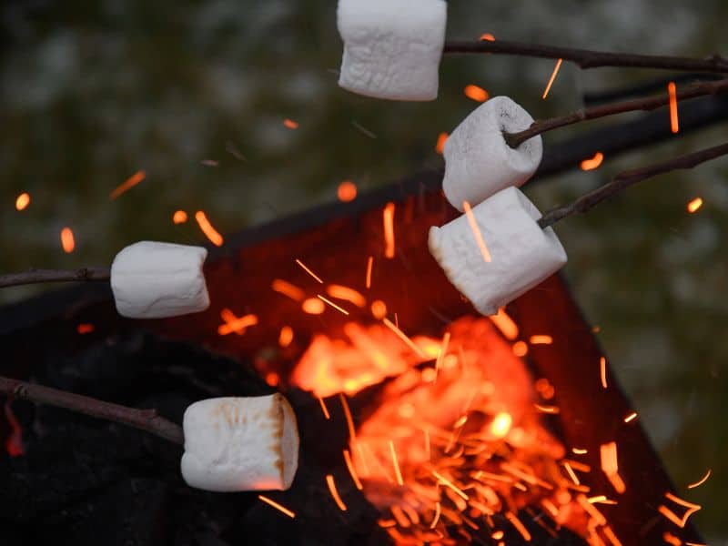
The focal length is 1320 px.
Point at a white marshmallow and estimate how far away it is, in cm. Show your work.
Position in the image: (503, 247)
Edges: (441, 267), (554, 234)
Span in pixels = sqrt((554 - 441)**2 + (267 - 234)**2) = 118 px
Real span ~ 2.9 cm
Depth = focal length * real span / span in pixels = 1320 * 2.9 / 118 = 32.4 cm
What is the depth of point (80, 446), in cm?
40.7
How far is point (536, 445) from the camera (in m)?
0.434
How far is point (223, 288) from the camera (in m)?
0.440
